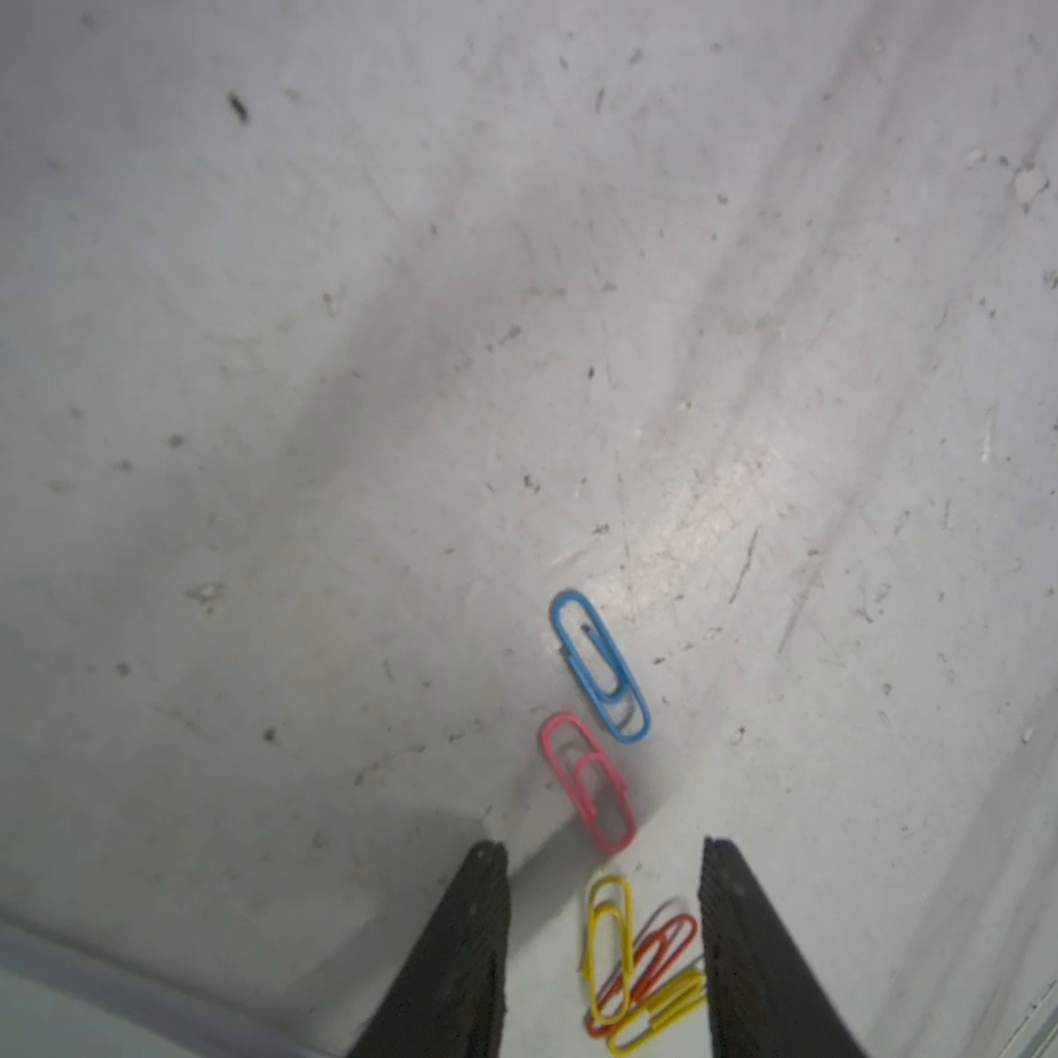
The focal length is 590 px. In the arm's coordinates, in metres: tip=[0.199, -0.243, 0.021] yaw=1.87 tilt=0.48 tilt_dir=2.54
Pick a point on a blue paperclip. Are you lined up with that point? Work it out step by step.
Blue paperclip: at (622, 692)
Where the gripper would land: (575, 838)
Gap right in the picture ≈ 0.008 m
Gap up in the picture ≈ 0.024 m
Picture right, in the arm's axes = (cos(yaw), sin(yaw)) = (cos(1.87), sin(1.87)) = (-0.295, 0.956)
Picture up, in the arm's axes = (-sin(yaw), cos(yaw)) = (-0.956, -0.295)
Move = gap right × picture right + gap up × picture up = 0.008 × (-0.295, 0.956) + 0.024 × (-0.956, -0.295) = (-0.025, 0.001) m
Goal = tip + move = (0.199, -0.243) + (-0.025, 0.001) = (0.174, -0.242) m
Length of the move = √((-0.025)² + 0.001²) = 0.025 m
Lined up (within 0.02 m)? 0.025 ≥ 0.02, so no
